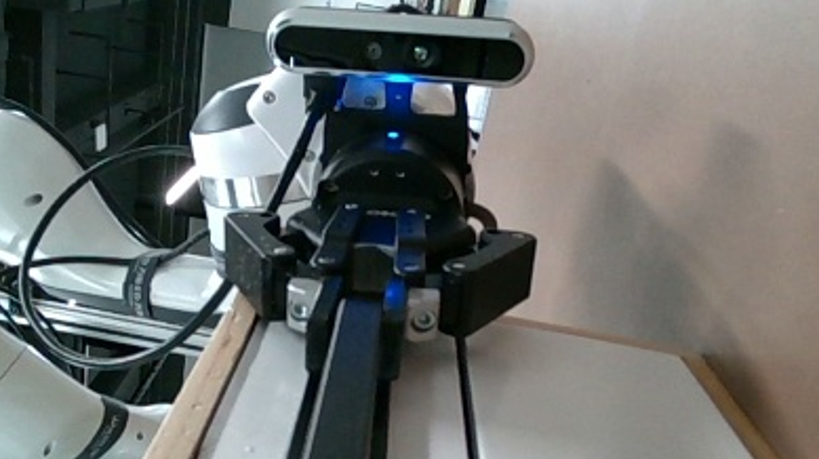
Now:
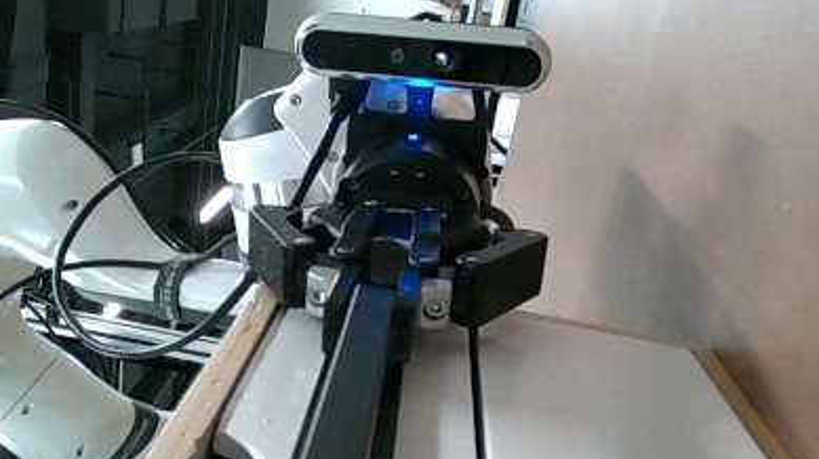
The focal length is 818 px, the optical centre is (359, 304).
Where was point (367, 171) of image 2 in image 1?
[346, 172]
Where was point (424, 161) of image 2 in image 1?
[404, 160]
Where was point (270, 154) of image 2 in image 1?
[243, 149]
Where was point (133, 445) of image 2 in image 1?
[102, 442]
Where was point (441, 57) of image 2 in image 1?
[419, 52]
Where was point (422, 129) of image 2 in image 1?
[401, 126]
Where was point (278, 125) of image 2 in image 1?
[251, 120]
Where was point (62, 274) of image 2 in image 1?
[28, 273]
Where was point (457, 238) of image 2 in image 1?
[442, 243]
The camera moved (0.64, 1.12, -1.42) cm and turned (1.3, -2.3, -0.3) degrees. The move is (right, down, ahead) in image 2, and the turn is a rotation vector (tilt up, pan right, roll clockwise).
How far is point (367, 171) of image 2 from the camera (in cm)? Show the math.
Same point in image 1: (346, 172)
Lens distortion: small
Without the rotation = (346, 172) rotated by (-1.3, 2.3, 0.3) degrees = (379, 191)
Disparity in y = 191 - 171 = 20 px
Pixels from centre = 191 - 304 = -113 px
Depth = (focal length × move down - pixels from centre × move ahead) / disparity = (818 × 1.12 - (-113) × (-1.42)) / 20 = (916.16 - 160.46) / 20 = 755.7 / 20 = 37.8 cm
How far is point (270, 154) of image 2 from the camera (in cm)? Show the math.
Same point in image 1: (243, 149)
Lens distortion: small
Without the rotation = (243, 149) rotated by (-1.3, 2.3, 0.3) degrees = (277, 168)
Disparity in y = 168 - 154 = 14 px
Pixels from centre = 168 - 304 = -136 px
Depth = (focal length × move down - pixels from centre × move ahead) / disparity = (818 × 1.12 - (-136) × (-1.42)) / 14 = (916.16 - 193.12) / 14 = 723.04 / 14 = 51.6 cm
